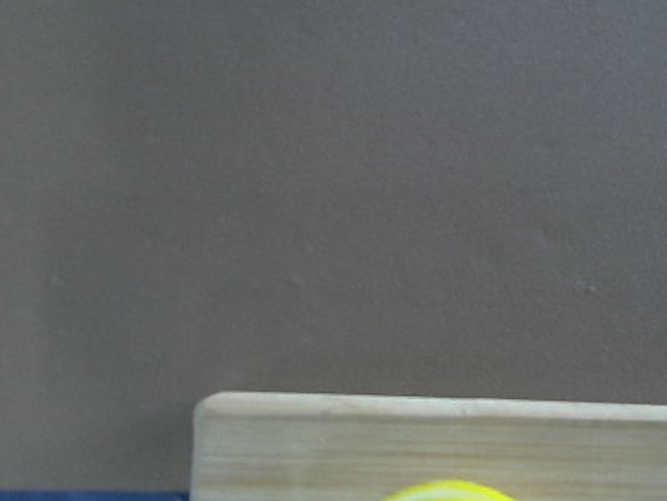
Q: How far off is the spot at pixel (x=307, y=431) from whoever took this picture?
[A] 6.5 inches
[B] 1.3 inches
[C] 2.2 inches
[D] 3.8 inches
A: [A]
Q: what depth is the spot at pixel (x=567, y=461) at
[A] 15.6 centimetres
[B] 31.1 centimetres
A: [A]
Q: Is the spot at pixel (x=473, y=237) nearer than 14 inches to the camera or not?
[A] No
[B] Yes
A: [B]
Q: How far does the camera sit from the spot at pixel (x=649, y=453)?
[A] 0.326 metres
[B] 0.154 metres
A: [B]
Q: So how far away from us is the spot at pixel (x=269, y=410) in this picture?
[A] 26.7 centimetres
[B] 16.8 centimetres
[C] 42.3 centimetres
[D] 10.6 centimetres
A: [B]
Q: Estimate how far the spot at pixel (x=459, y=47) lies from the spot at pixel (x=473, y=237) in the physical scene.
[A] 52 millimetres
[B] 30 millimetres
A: [A]
